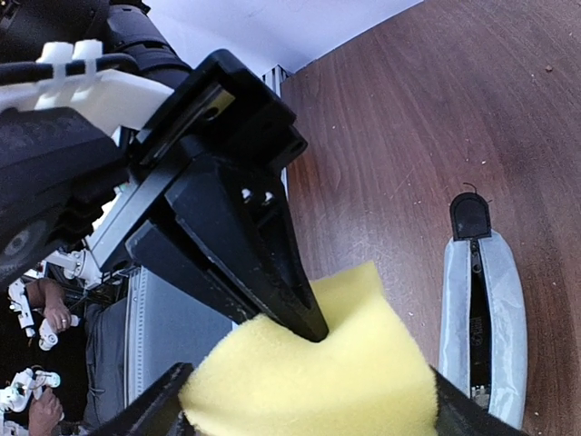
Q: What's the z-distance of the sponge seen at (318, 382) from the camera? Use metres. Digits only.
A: 0.077
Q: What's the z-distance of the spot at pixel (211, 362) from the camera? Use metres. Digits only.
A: 0.085
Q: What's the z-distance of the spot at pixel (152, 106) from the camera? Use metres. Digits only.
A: 0.096
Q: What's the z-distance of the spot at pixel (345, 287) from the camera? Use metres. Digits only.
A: 0.123
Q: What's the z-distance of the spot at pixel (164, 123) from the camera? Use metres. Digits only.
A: 0.097
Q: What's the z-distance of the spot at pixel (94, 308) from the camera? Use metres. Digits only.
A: 0.908
